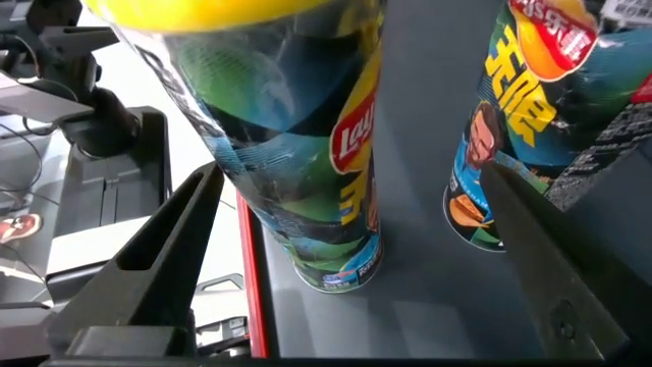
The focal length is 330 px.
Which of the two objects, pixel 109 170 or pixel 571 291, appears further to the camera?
pixel 109 170

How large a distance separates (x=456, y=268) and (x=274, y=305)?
129mm

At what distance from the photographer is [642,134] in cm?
11.1

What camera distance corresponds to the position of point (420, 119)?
29.4 cm

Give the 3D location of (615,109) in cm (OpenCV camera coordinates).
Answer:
(8.9, -2.3, 10.0)

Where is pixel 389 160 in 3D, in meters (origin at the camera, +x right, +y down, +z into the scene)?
(0.055, -0.019, 0.280)

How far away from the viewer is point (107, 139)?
0.463 meters

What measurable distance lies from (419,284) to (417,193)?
0.070 meters

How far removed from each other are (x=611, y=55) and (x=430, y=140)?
19.2 cm

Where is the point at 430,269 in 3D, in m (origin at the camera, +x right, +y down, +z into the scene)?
(0.072, 0.059, 0.226)

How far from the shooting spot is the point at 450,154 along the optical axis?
0.270 m

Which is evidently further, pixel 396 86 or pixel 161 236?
pixel 396 86

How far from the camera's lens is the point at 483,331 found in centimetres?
20.2

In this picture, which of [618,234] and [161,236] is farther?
[618,234]

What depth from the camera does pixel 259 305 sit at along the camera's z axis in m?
0.239

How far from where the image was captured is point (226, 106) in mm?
73

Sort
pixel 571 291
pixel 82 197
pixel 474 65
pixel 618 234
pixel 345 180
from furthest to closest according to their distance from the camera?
pixel 82 197, pixel 474 65, pixel 618 234, pixel 345 180, pixel 571 291

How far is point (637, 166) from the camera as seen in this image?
0.236 metres

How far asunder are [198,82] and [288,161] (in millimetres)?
33

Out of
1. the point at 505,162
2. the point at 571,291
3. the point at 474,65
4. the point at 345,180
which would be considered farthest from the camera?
the point at 474,65

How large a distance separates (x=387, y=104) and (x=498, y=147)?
173mm

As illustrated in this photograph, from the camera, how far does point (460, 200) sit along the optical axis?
207 mm

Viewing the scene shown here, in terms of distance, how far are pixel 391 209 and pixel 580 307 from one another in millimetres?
183
